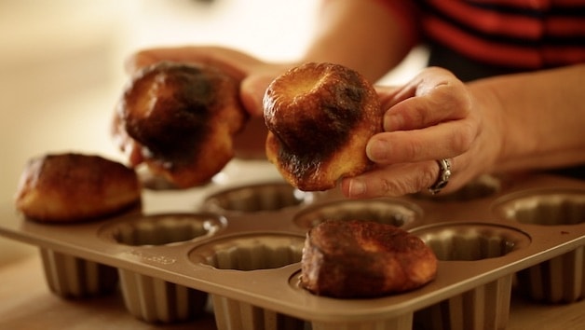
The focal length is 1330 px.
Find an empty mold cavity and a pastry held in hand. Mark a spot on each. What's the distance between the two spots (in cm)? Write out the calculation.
Empty mold cavity: pixel (360, 212), depth ≈ 77.7 cm
Pastry held in hand: pixel (180, 121), depth ≈ 73.4 cm
Offset in the image plane ≈ 11.4 cm
Depth offset = 77.7 − 73.4 = 4.3 cm
Distance = √(offset in the image plane² + depth offset²) = √(11.4² + 4.3²) = 12.2 cm
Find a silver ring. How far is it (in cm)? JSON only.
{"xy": [442, 176], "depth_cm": 68.1}
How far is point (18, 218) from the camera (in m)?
0.771
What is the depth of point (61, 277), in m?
0.745
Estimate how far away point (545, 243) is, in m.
0.663
